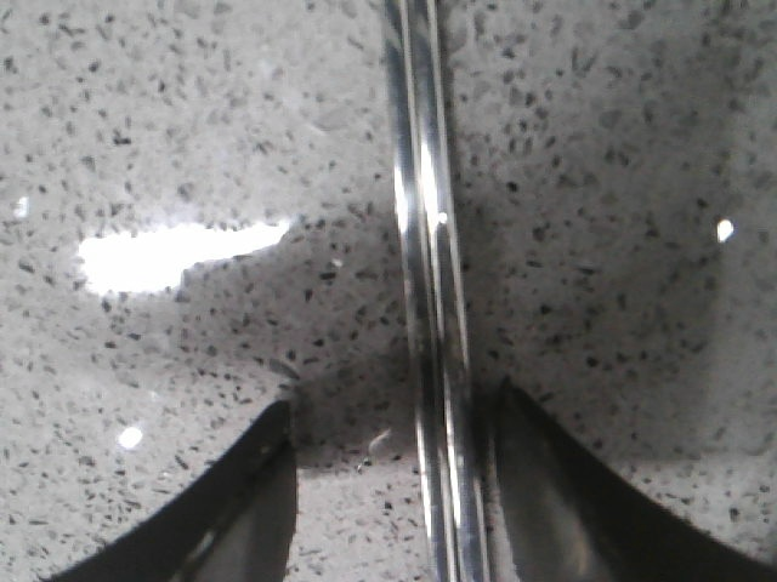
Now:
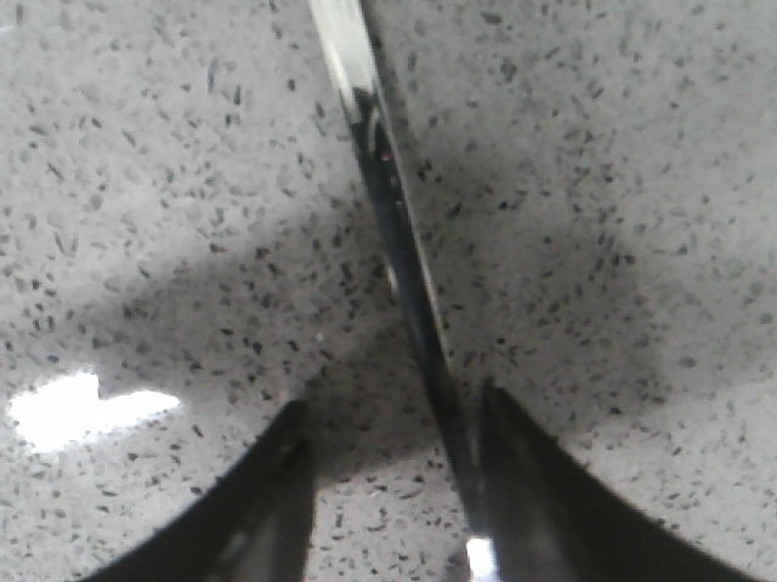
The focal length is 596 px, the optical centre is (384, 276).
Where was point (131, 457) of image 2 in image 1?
[546, 311]
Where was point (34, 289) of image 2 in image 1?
[529, 104]
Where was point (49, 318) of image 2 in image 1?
[529, 140]
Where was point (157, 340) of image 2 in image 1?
[627, 193]
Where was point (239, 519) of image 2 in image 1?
on the gripper
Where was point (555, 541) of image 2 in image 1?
on the gripper
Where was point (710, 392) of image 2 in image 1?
out of view
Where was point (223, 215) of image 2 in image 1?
[763, 69]
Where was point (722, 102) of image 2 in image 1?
out of view
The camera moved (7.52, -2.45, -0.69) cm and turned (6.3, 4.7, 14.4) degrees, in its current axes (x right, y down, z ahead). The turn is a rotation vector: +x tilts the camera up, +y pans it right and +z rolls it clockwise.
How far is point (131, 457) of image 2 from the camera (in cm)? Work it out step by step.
In image 1: (546, 311)
Lens distortion: small
Without the rotation = (546, 311) rotated by (-6.3, -4.7, -14.4) degrees = (508, 340)
Parallax in x = 508 − 131 = 377 px
Pixels from centre = 508 − 384 = 124 px
Depth = (focal length × move right − pixels from centre × move ahead) ÷ parallax = (596 × 7.52 − 124 × (-0.69)) ÷ 377 = (4481.92 − (-85.56)) ÷ 377 = 4567.48 ÷ 377 = 12.1 cm
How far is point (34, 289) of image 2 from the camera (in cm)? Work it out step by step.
In image 1: (529, 104)
Lens distortion: small
Without the rotation = (529, 104) rotated by (-6.3, -4.7, -14.4) degrees = (438, 151)
Parallax in x = 438 − 34 = 404 px
Pixels from centre = 438 − 384 = 54 px
Depth = (focal length × move right − pixels from centre × move ahead) ÷ parallax = (596 × 7.52 − 54 × (-0.69)) ÷ 404 = (4481.92 − (-37.26)) ÷ 404 = 4519.18 ÷ 404 = 11.2 cm
